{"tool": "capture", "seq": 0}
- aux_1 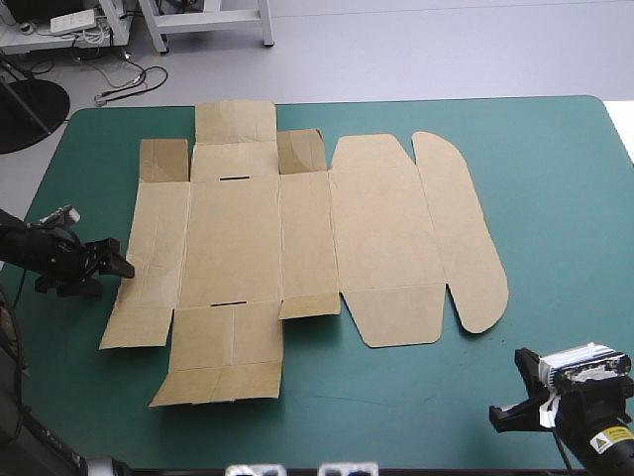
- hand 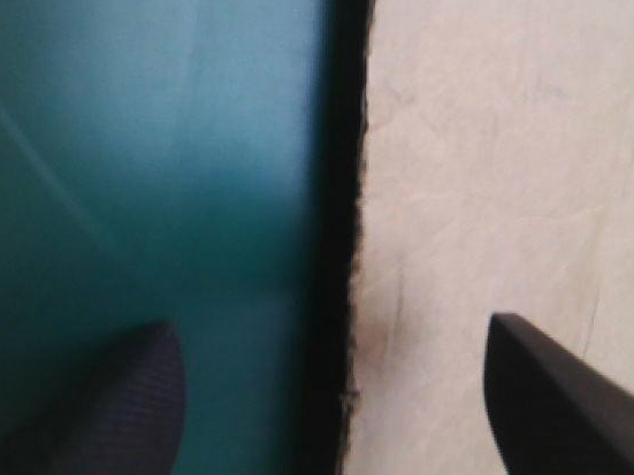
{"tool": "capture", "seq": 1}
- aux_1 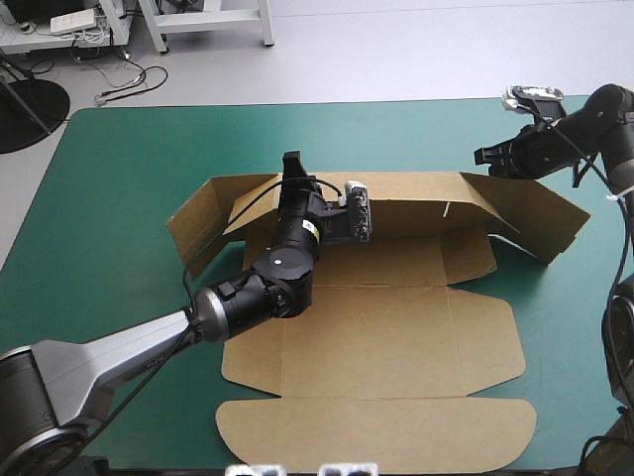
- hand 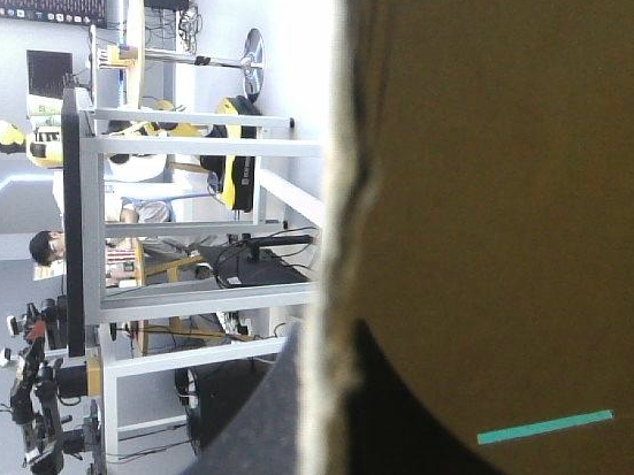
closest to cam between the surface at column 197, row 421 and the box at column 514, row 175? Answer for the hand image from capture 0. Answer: The surface at column 197, row 421
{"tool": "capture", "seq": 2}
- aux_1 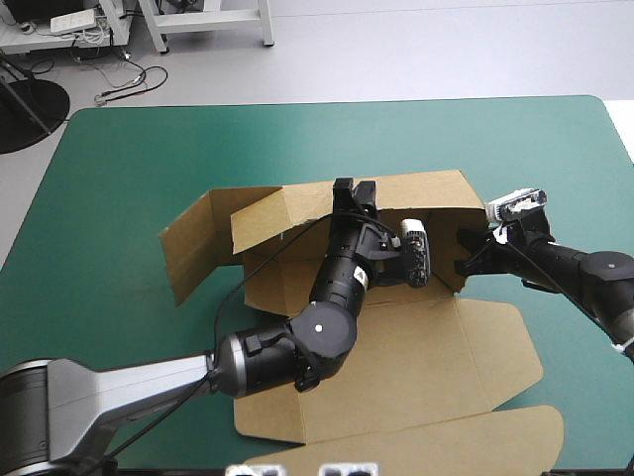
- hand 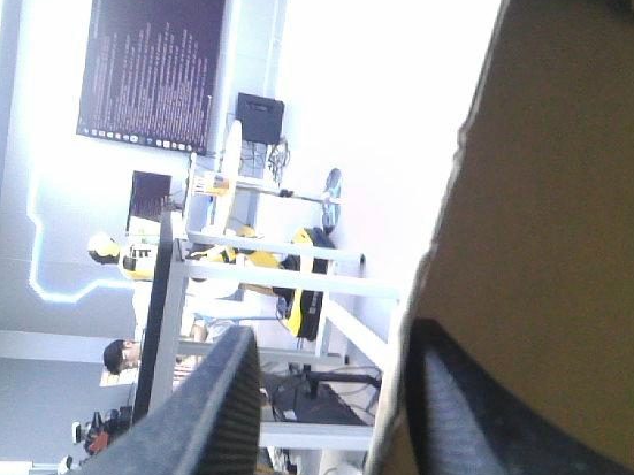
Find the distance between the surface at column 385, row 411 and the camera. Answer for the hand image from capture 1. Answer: 3.2 inches
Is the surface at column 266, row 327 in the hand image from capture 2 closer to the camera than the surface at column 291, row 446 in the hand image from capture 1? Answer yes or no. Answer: No
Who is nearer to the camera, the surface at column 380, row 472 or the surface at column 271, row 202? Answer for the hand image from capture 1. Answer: The surface at column 380, row 472
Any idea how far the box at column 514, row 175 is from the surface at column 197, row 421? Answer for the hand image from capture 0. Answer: 4.2 inches
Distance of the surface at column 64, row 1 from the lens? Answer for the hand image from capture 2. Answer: 171.0 inches
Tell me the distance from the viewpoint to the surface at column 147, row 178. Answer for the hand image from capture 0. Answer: 4.5 inches
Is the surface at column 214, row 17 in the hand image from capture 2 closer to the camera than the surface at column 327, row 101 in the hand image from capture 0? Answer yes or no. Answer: No
